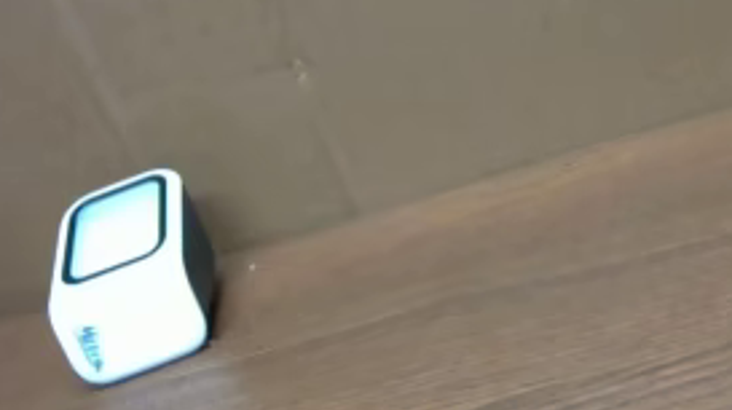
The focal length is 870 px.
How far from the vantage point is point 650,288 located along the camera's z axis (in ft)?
1.438

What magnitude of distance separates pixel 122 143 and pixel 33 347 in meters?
0.165

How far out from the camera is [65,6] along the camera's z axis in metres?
0.634

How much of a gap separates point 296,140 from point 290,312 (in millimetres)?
144

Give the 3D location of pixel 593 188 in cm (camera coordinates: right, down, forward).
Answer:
(14.9, -1.0, 55.6)

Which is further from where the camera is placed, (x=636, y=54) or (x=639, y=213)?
(x=636, y=54)

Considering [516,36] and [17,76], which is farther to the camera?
[17,76]

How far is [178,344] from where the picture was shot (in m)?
0.562

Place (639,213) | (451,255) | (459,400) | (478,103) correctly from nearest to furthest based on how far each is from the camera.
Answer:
(459,400) → (639,213) → (451,255) → (478,103)

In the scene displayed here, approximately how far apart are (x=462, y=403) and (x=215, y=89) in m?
0.328

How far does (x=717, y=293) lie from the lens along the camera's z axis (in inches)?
16.20

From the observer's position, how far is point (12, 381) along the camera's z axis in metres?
0.638

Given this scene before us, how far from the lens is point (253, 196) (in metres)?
0.681

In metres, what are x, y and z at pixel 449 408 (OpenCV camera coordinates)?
(0.041, 0.098, 0.417)

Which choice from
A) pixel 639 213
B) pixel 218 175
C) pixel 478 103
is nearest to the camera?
pixel 639 213

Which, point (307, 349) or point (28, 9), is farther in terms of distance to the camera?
point (28, 9)

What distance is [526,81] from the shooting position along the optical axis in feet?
1.981

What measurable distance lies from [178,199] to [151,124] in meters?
0.096

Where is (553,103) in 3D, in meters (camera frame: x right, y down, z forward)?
(0.134, -0.072, 0.608)

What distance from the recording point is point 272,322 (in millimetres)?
564

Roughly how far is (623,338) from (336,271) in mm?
236

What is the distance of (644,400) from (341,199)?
0.344m

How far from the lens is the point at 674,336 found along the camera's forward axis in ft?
1.300
